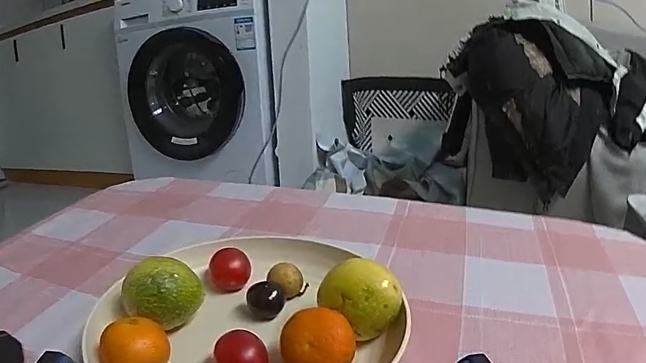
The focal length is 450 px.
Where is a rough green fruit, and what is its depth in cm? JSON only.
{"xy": [163, 290], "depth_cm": 26.6}
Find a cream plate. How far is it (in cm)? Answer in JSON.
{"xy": [200, 337], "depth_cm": 28.1}
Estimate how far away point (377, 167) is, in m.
1.495
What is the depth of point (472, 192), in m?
1.084
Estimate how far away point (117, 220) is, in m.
0.478
